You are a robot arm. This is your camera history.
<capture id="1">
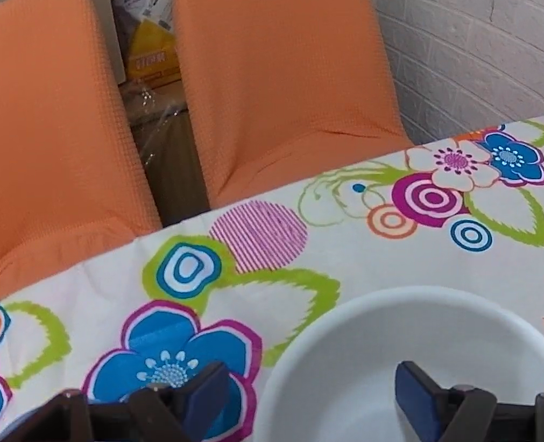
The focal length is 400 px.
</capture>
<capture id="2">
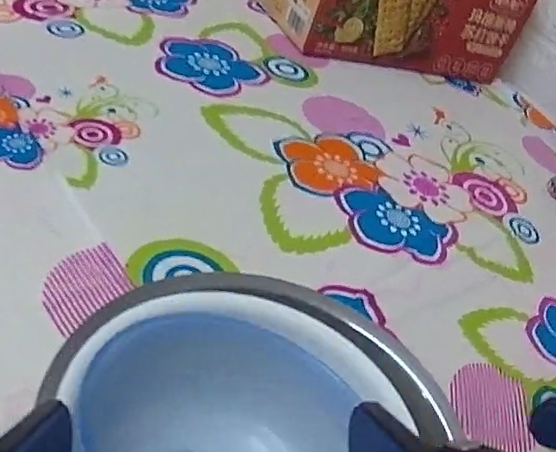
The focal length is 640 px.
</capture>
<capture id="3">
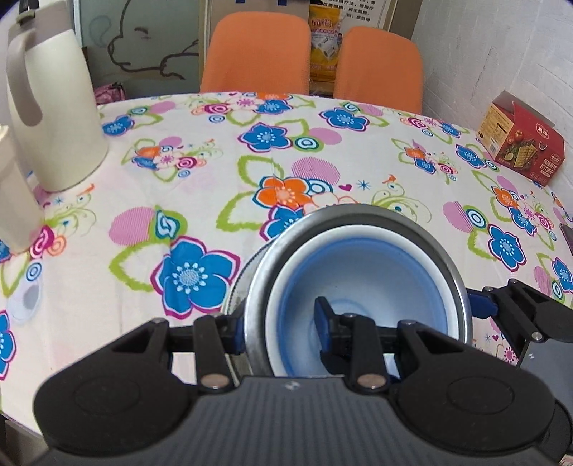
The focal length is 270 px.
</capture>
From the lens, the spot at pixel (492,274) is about 26.7 centimetres away.
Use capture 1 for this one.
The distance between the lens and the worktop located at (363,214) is 24.0 centimetres.
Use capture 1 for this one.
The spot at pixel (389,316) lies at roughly 14.0 centimetres from the camera.
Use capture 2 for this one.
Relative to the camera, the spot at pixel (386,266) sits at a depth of 34.2 centimetres.
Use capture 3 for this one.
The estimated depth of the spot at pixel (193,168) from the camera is 31.0 centimetres.
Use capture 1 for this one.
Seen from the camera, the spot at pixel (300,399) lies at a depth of 12.7 centimetres.
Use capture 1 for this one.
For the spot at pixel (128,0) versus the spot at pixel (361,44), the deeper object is the spot at pixel (128,0).
